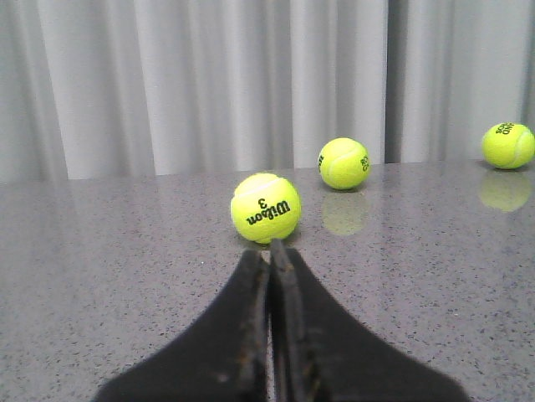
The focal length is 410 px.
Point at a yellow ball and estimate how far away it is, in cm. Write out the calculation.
Location: (266, 201)
Edge pixels: (233, 197), (298, 219)
Size in pixels = √((298 − 233)² + (219 − 197)²) = 69 px
Actual size ≈ 6.5 cm
Distance from the camera = focal length × actual size / size in pixels = 410 × 6.5 / 69 = 38.6 cm
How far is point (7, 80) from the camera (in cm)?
65.4
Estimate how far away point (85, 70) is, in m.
0.64
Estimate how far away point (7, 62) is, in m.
0.65
